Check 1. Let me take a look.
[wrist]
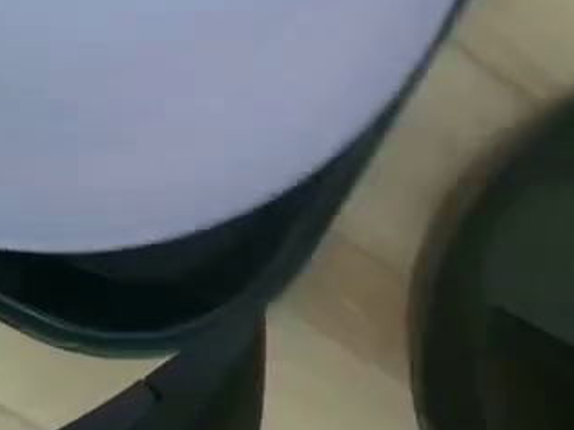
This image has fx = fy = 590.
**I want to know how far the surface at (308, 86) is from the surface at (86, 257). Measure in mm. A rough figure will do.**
99

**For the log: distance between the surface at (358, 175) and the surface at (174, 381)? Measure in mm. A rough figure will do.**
133

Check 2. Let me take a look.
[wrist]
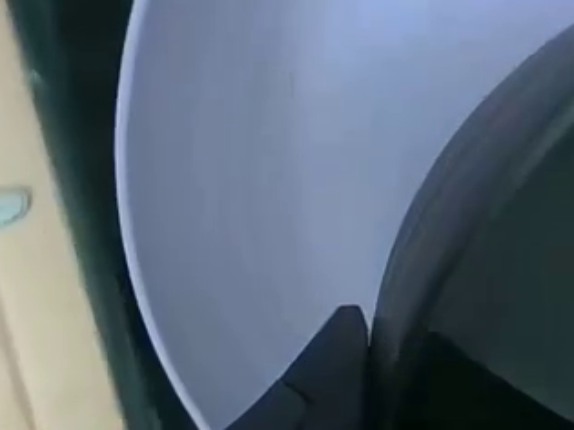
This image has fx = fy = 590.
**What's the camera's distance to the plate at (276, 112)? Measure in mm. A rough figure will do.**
148

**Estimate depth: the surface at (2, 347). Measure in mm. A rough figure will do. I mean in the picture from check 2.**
188

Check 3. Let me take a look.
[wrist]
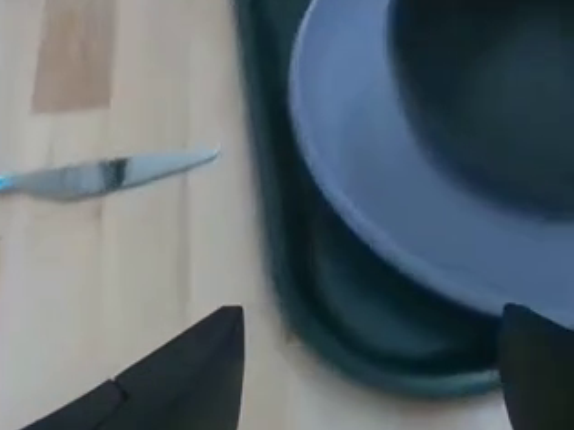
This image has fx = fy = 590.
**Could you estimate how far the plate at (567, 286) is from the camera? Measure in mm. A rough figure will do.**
255

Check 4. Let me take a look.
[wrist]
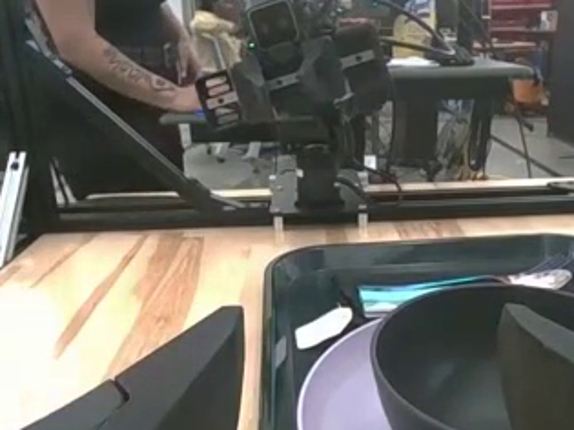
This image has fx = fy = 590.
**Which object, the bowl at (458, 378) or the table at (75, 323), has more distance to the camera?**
table

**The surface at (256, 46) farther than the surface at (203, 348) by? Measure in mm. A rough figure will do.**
509

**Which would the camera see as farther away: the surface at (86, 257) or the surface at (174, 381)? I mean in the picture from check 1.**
surface at (86, 257)

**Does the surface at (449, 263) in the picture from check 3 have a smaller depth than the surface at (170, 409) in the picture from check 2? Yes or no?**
No.

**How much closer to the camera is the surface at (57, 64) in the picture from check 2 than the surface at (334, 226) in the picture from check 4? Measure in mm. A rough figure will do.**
601

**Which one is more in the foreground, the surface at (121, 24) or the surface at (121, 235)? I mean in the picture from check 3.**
surface at (121, 235)

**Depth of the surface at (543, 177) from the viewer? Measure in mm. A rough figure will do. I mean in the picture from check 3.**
276

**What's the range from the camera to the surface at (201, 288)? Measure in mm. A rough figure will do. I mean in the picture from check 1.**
210

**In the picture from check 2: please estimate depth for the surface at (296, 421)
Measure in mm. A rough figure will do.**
64

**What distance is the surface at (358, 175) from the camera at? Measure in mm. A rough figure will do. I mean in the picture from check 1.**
198

